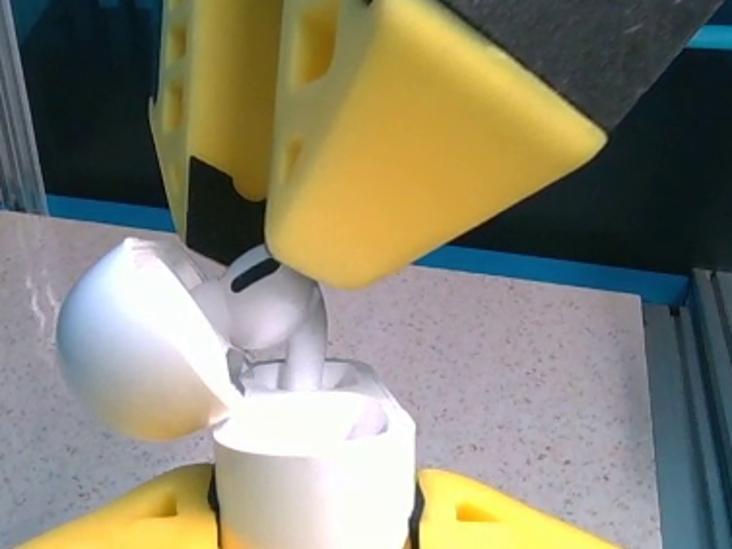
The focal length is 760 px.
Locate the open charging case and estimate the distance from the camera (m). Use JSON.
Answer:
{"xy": [307, 493], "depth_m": 0.070}

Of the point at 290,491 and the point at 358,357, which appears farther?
the point at 358,357

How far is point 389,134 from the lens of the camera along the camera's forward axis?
8.4cm

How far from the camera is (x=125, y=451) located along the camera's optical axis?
483mm

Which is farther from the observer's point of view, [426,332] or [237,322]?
[426,332]

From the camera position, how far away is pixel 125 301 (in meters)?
0.070

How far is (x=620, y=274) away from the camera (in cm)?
72.2

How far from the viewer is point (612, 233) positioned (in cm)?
71.3

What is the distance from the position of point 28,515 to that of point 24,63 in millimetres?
557

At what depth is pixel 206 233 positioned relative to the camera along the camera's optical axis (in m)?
0.127

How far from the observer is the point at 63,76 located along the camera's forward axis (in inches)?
31.42

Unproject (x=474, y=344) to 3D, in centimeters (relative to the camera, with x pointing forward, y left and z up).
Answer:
(59.7, -8.3, -5.4)

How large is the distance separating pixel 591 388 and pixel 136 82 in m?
0.542

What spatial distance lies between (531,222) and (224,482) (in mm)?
681

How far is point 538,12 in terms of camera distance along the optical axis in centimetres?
8.2

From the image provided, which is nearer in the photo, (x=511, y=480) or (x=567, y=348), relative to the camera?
(x=511, y=480)

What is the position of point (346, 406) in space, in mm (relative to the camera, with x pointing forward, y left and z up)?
(90, 2, -16)

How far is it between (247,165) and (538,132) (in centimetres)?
6.0
